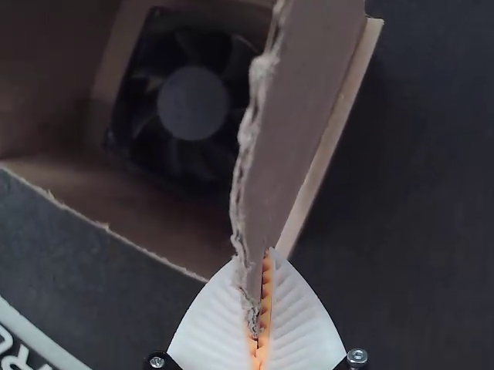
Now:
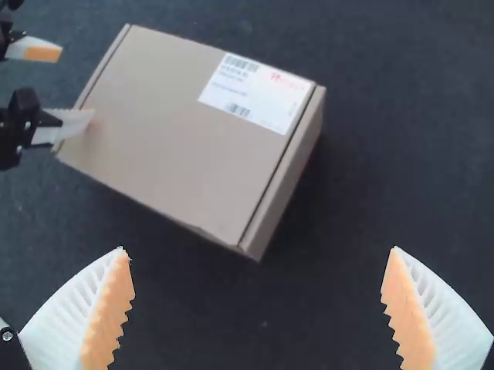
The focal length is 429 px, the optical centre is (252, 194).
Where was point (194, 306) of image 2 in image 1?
hidden
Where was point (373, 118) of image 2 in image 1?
[460, 61]
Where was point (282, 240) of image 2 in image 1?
[319, 235]
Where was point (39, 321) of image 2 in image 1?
on the gripper
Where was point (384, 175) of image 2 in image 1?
[468, 151]
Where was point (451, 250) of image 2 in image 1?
out of view
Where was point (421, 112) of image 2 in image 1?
out of view
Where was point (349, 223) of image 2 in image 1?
[413, 218]
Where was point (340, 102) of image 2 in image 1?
[413, 29]
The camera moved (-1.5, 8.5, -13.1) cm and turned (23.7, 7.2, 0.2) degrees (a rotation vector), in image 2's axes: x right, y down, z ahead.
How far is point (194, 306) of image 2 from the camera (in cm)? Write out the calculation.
Match in image 1: hidden, so can't triangulate
Estimated depth ~ 34.9 cm
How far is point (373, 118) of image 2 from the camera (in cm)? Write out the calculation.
Match in image 1: (460, 61)
Lens distortion: too large to triangulate
Estimated depth ~ 37.3 cm
